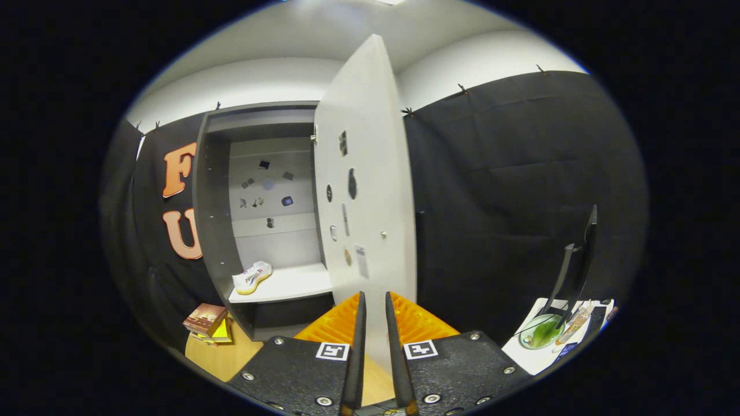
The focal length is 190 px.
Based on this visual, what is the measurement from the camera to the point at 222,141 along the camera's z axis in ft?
1.515

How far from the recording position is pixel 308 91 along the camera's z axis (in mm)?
1051

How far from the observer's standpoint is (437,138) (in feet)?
3.487

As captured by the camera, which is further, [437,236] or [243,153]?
[437,236]

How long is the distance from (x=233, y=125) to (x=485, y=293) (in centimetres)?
139.2

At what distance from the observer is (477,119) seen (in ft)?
2.600

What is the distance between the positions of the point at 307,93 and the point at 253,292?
1442 millimetres

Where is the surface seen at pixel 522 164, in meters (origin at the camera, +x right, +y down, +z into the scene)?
(0.688, -0.273, 0.652)

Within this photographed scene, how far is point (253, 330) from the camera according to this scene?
1.410 feet

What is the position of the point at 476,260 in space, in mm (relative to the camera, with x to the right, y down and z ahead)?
(561, 289, 921)

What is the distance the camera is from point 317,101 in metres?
0.453

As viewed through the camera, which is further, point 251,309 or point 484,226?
point 484,226

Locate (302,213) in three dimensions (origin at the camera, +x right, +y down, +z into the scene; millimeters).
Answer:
(-292, -9, 726)

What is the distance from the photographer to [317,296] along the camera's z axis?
0.731m

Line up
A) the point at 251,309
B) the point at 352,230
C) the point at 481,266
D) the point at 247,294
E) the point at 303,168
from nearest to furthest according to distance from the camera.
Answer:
the point at 352,230, the point at 247,294, the point at 251,309, the point at 303,168, the point at 481,266

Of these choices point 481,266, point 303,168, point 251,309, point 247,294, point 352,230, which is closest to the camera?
point 352,230

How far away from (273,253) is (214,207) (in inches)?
13.11

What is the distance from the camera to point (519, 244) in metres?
0.711

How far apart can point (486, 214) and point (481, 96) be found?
766mm

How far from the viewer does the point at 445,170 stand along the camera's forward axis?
1.048 meters

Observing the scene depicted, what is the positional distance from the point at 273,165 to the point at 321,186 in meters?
0.416

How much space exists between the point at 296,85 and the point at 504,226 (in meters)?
1.728
